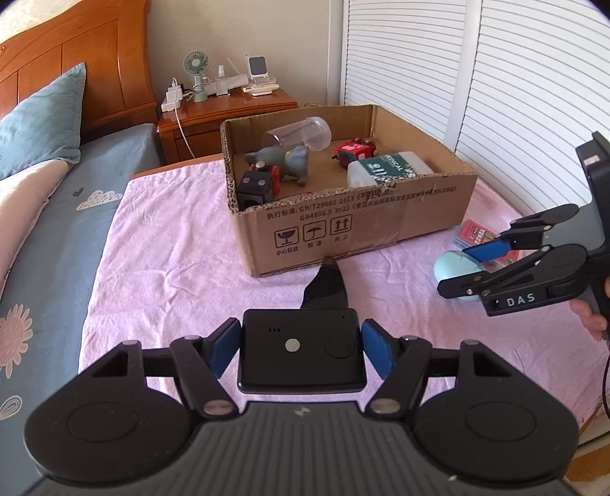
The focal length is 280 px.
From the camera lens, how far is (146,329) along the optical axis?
21.8 cm

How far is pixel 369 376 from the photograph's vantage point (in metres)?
0.191

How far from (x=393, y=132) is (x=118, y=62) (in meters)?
0.993

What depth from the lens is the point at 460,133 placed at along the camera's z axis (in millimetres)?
590

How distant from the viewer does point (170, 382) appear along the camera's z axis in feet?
0.606

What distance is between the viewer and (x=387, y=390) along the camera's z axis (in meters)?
0.066

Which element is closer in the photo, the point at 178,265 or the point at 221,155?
the point at 178,265

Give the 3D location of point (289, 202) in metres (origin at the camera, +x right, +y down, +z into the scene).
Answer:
(-0.008, -0.041, 0.209)

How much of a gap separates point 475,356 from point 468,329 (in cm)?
16.3

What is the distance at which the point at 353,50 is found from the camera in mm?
974

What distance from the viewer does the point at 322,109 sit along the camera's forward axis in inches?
15.63

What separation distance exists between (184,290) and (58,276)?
1.108 feet

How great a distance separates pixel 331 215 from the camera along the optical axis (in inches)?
9.00

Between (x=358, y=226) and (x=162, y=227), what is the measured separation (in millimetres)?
227

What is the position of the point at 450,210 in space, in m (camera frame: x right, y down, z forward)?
(0.160, -0.049, 0.271)

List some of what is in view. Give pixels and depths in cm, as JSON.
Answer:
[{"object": "cardboard box", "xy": [343, 229], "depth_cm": 24.5}, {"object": "blue ball", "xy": [452, 267], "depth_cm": 23.7}]

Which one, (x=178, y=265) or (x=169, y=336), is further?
(x=178, y=265)

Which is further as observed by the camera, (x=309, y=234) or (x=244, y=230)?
(x=309, y=234)
